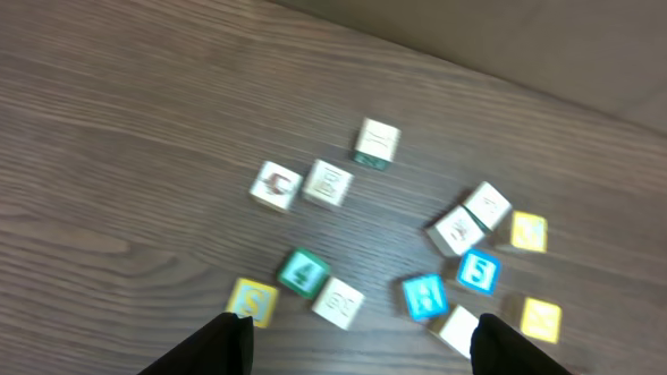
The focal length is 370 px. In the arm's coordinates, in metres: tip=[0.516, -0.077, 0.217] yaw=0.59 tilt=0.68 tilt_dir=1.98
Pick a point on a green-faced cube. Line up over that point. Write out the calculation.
Green-faced cube: pixel (304, 273)
Going straight down, the gripper lands at: (310, 300)
Error right in the image ≈ -0.005 m
Error up in the image ≈ 0.020 m
Image right, in the arm's axes = (cos(yaw), sin(yaw)) = (cos(0.59), sin(0.59)) = (0.831, 0.556)
Image up, in the arm's axes = (-sin(yaw), cos(yaw)) = (-0.556, 0.831)
Move = error right * image right + error up * image up = -0.005 * (0.831, 0.556) + 0.020 * (-0.556, 0.831) = (-0.015, 0.014) m
Target = tip + move = (0.516, -0.077) + (-0.015, 0.014) = (0.501, -0.063) m
Length of the move = sqrt((-0.015)^2 + 0.014^2) = 0.021 m
Lined up to begin with (within 0.02 m)? 0.021 >= 0.02, so no
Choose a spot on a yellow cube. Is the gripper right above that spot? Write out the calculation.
Yellow cube: pixel (543, 313)
Going straight down, the gripper lands at: (310, 300)
Error right in the image ≈ 0.192 m
Error up in the image ≈ -0.010 m
Image right, in the arm's axes = (cos(yaw), sin(yaw)) = (cos(0.59), sin(0.59)) = (0.831, 0.556)
Image up, in the arm's axes = (-sin(yaw), cos(yaw)) = (-0.556, 0.831)
Move = error right * image right + error up * image up = 0.192 * (0.831, 0.556) + (-0.010) * (-0.556, 0.831) = (0.165, 0.098) m
Target = tip + move = (0.516, -0.077) + (0.165, 0.098) = (0.681, 0.021) m
Length of the move = sqrt(0.165^2 + 0.098^2) = 0.192 m
Lined up (within 0.02 m)? 0.192 >= 0.02, so no
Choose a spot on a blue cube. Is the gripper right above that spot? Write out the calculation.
Blue cube: pixel (424, 293)
Going straight down, the gripper lands at: (310, 300)
Error right in the image ≈ 0.090 m
Error up in the image ≈ 0.006 m
Image right, in the arm's axes = (cos(yaw), sin(yaw)) = (cos(0.59), sin(0.59)) = (0.831, 0.556)
Image up, in the arm's axes = (-sin(yaw), cos(yaw)) = (-0.556, 0.831)
Move = error right * image right + error up * image up = 0.090 * (0.831, 0.556) + 0.006 * (-0.556, 0.831) = (0.071, 0.055) m
Target = tip + move = (0.516, -0.077) + (0.071, 0.055) = (0.587, -0.022) m
Length of the move = sqrt(0.071^2 + 0.055^2) = 0.090 m
Lined up (within 0.02 m)? 0.090 >= 0.02, so no
